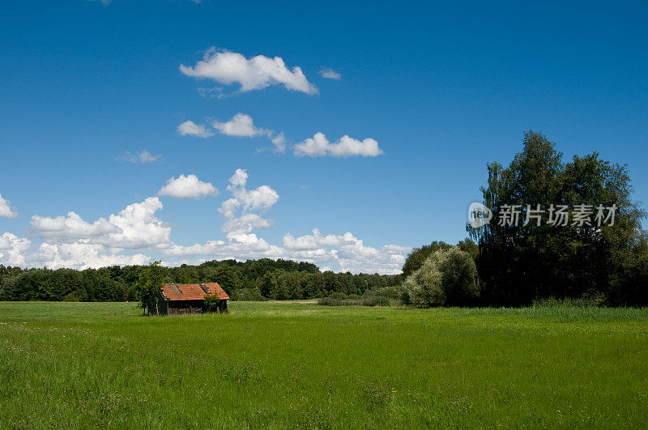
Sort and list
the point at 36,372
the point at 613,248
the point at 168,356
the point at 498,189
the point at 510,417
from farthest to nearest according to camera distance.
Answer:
the point at 498,189, the point at 613,248, the point at 168,356, the point at 36,372, the point at 510,417

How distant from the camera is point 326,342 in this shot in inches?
856

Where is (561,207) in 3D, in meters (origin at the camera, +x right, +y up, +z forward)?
(28.02, 0.86, 48.59)

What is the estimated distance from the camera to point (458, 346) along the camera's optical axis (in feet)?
62.5

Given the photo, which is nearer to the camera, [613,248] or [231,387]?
[231,387]

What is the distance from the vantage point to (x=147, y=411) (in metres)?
9.42

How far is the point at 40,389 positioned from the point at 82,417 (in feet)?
10.5

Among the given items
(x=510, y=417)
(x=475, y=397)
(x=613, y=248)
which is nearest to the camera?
(x=510, y=417)

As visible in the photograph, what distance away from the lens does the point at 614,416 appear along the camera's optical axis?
875 cm

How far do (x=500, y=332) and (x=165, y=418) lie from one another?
20969 millimetres

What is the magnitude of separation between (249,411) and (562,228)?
49058mm

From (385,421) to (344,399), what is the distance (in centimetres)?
188

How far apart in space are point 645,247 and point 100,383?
175 feet

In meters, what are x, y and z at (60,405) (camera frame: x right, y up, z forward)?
(-6.16, -4.45, 9.63)

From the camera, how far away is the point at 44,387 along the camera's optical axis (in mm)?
11148

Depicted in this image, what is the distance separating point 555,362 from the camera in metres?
14.8

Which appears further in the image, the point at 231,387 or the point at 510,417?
the point at 231,387

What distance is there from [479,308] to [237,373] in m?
39.5

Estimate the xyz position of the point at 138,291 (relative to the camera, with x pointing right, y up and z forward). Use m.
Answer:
(-24.85, -10.22, 55.34)

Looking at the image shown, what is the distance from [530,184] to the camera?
166 feet

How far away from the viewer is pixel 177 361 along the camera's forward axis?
15508 millimetres

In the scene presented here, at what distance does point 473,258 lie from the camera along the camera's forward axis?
64875 mm
